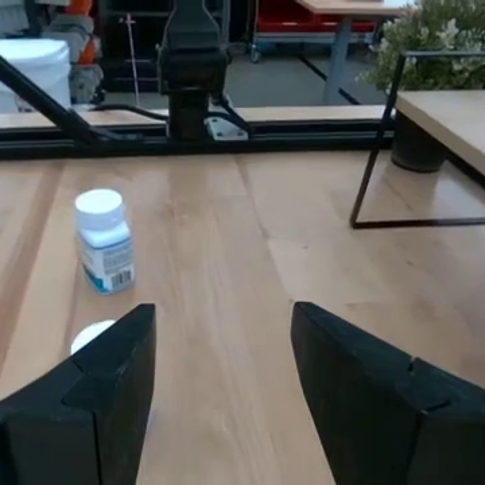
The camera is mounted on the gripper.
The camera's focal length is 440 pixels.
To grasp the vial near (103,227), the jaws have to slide left.
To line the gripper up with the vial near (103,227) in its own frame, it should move 8 centimeters left and 6 centimeters down.
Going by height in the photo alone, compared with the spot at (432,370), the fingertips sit higher.
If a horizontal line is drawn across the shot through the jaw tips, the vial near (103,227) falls above it.
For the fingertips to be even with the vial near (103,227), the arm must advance 25 centimeters.
